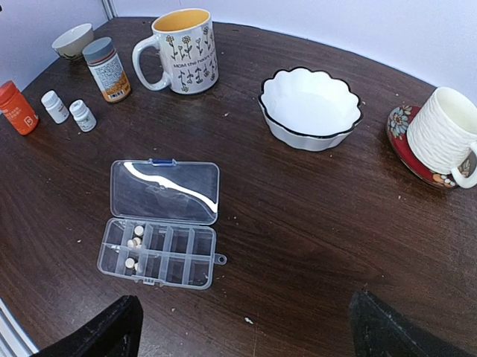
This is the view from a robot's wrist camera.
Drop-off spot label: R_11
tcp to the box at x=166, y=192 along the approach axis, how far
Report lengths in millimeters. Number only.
177
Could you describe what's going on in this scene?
A dark wooden table holds a clear compartment case with a few small pale pieces inside, along with a flower-decorated mug, a white scalloped bowl and a white cup tipped over on a red saucer. Several small bottles and another bowl sit toward the left, and two dark gripper fingers reach in from the bottom edge.
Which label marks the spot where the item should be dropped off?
R_11
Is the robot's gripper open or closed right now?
The gripper is open, with its two fingers spread wide apart.
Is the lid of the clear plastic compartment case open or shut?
Open
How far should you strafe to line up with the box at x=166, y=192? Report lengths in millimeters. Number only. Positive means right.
-85
